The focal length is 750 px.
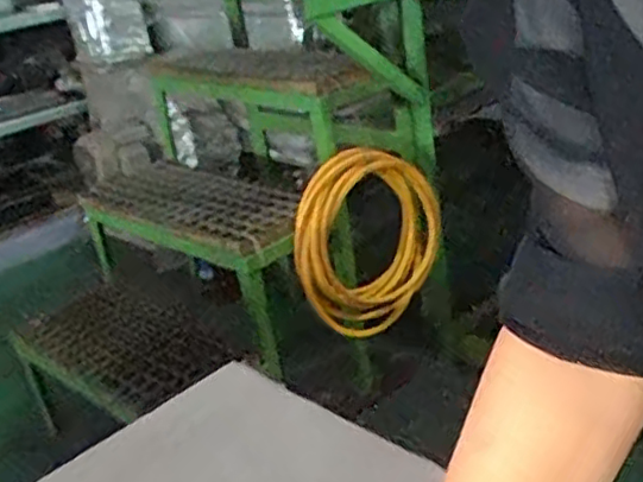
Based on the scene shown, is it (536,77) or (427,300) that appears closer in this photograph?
(536,77)

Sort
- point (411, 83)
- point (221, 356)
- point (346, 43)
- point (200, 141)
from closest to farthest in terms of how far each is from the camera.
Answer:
1. point (346, 43)
2. point (411, 83)
3. point (221, 356)
4. point (200, 141)

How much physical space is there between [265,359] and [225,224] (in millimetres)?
296

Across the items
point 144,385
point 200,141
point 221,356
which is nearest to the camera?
point 144,385

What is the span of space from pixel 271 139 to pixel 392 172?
85.2 centimetres

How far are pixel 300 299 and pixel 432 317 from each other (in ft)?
1.249

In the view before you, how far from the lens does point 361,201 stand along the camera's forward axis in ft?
5.622

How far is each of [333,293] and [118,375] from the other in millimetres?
673

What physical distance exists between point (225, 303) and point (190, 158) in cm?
57.9

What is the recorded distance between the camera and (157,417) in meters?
0.813

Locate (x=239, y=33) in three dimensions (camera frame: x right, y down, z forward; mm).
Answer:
(-244, -619, 2260)

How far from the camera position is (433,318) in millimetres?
1842

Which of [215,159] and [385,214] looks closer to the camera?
[385,214]

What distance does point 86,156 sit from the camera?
271.7 cm

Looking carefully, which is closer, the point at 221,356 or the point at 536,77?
the point at 536,77

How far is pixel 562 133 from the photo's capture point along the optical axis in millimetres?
286

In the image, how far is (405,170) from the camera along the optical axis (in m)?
1.643

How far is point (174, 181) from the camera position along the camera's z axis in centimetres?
190.3

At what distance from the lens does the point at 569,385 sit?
34.5 centimetres

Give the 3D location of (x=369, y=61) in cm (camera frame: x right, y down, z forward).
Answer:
(10.4, -39.4, 164.0)

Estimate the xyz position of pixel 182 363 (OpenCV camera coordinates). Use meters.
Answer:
(-0.397, 0.352, 2.176)

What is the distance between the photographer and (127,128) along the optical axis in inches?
111.84

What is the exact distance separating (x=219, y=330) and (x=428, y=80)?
40.08 inches
